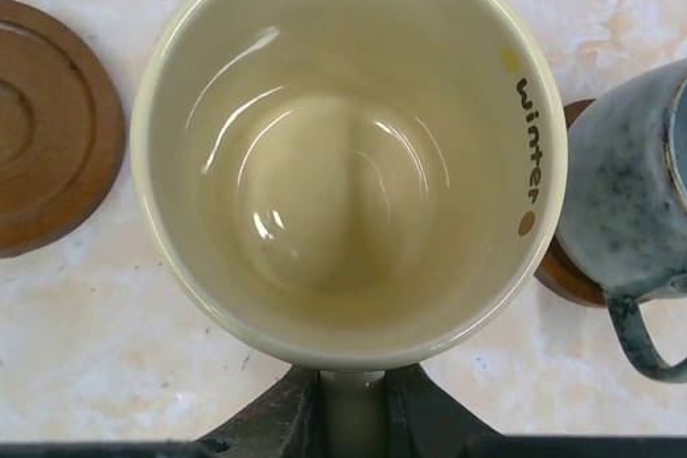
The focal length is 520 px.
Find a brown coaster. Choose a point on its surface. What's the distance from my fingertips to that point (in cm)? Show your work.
Where the fingertips would meet: pixel (361, 350), depth ~ 14.9 cm
Brown coaster: pixel (38, 127), depth ~ 21.4 cm
Ahead = object depth - fingertip depth = 21.4 - 14.9 = 6.5 cm
Right of the fingertips ~ -13.7 cm
Down from the fingertips ~ -8.4 cm
Total distance = sqrt(ahead**2 + right**2 + down**2) = sqrt(6.5**2 + (-13.7)**2 + (-8.4)**2) = 17.3 cm
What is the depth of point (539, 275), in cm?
26.0
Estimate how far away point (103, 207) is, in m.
0.223
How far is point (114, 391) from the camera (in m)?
0.217
